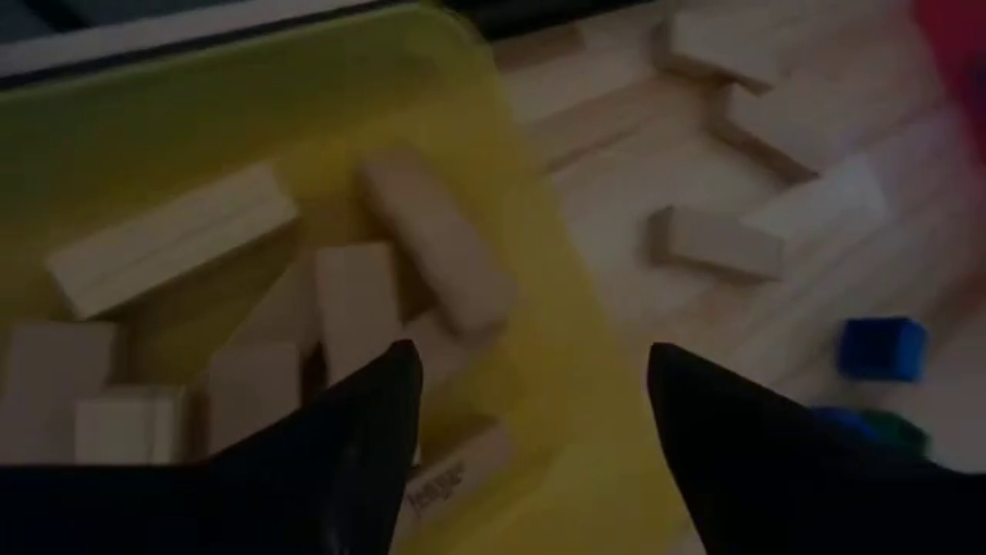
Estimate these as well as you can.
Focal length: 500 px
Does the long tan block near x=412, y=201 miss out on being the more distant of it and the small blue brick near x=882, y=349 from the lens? yes
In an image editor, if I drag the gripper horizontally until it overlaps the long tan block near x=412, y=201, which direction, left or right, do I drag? left
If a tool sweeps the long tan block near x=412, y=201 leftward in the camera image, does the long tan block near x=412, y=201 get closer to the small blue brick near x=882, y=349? no
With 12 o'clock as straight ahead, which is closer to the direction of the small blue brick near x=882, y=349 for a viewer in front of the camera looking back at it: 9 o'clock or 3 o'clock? 9 o'clock
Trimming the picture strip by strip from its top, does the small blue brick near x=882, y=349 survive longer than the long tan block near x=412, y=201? yes
